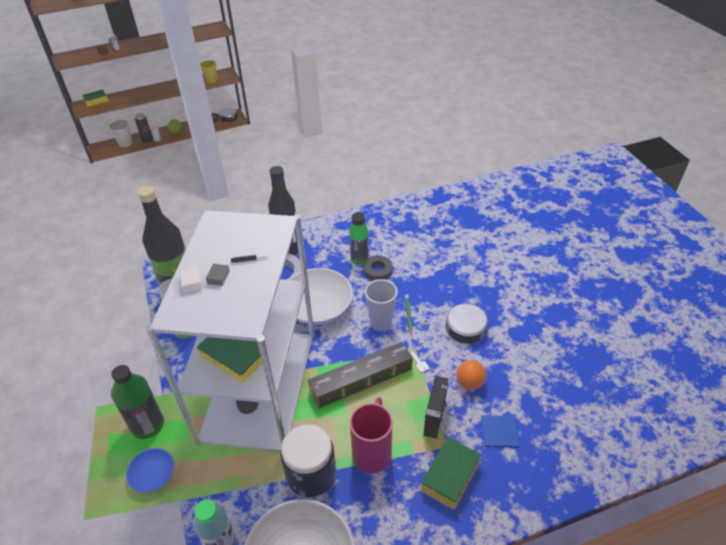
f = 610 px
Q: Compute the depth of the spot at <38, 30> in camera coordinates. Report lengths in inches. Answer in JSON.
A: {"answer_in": 91.7}
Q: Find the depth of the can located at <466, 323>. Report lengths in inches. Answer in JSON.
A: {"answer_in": 49.4}
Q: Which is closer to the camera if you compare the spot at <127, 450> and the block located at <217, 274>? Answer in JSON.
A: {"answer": "block located at <217, 274>"}
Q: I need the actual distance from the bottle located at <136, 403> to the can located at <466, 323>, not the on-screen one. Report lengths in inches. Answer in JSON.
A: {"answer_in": 25.4}
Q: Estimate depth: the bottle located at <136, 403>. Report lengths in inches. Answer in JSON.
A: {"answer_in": 41.3}
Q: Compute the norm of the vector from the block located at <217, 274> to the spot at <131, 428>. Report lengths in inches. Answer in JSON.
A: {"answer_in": 14.8}
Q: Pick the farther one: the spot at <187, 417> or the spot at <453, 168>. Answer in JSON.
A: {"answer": "spot at <453, 168>"}
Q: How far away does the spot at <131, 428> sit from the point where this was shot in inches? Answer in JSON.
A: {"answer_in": 43.3}
